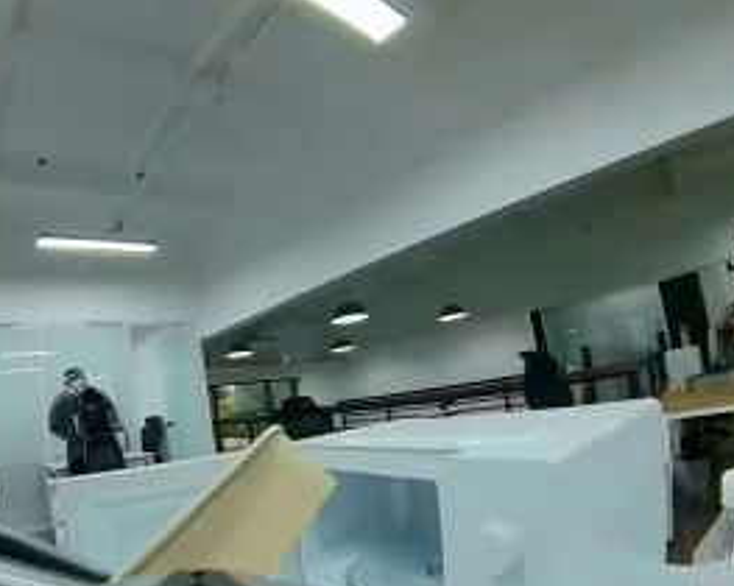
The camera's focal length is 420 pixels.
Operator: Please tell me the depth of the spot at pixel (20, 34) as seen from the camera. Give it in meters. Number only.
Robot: 2.06
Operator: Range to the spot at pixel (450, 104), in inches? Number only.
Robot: 128
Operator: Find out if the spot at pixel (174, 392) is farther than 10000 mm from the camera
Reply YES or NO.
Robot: NO
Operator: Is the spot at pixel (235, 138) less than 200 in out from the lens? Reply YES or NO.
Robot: YES
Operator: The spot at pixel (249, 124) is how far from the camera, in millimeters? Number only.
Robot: 3887
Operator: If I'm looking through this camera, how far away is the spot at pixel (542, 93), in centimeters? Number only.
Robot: 287
